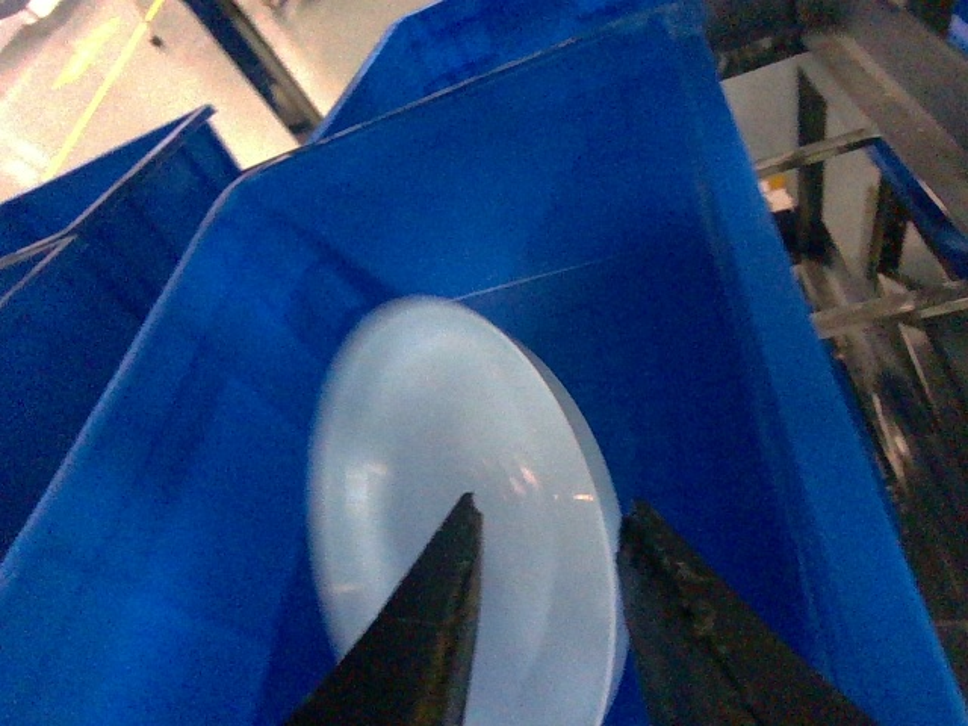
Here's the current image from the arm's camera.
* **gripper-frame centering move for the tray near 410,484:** left 51 millimeters, down 115 millimeters
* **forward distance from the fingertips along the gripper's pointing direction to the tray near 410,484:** 143 millimeters
